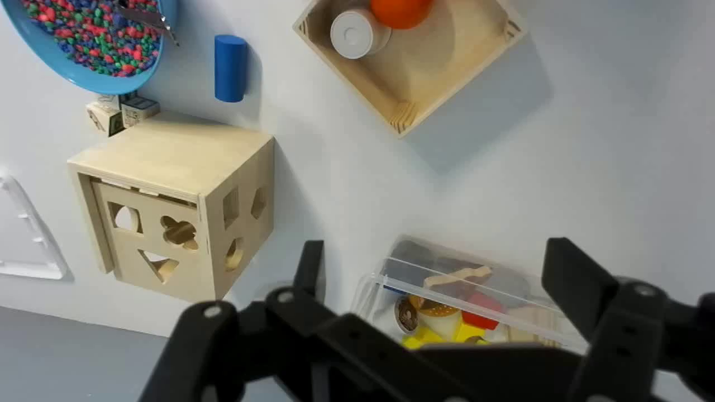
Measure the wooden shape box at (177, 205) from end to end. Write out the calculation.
True size ≈ 21.7 cm
Edges: (74, 181), (272, 228)
Size in the image = √((272 - 74)² + (228 - 181)²) = 204 px
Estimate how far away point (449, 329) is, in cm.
55.8
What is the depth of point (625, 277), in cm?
45.2
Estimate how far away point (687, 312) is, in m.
0.113
